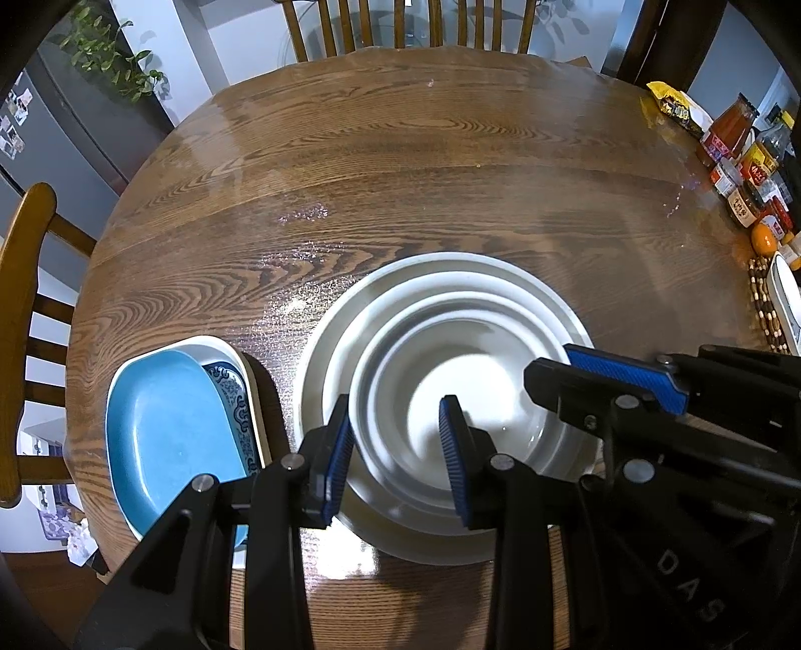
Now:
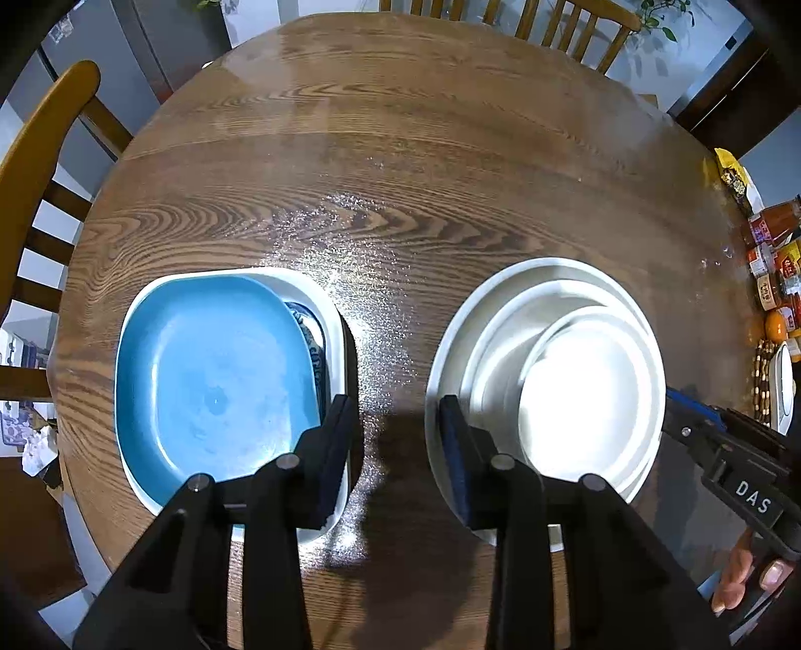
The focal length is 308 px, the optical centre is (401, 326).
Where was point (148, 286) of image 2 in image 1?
[118, 372]
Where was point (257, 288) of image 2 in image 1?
[183, 357]
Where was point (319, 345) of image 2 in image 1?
[243, 393]
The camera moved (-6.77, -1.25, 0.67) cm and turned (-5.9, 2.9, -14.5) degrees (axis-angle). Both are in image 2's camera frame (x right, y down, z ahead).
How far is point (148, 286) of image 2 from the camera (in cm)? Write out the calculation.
Same point in image 1: (118, 372)
Lens distortion: too large to triangulate
Depth ≈ 13.5 cm
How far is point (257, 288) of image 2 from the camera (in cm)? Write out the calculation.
Same point in image 1: (183, 357)
Lens distortion: too large to triangulate
Depth ≈ 13.5 cm
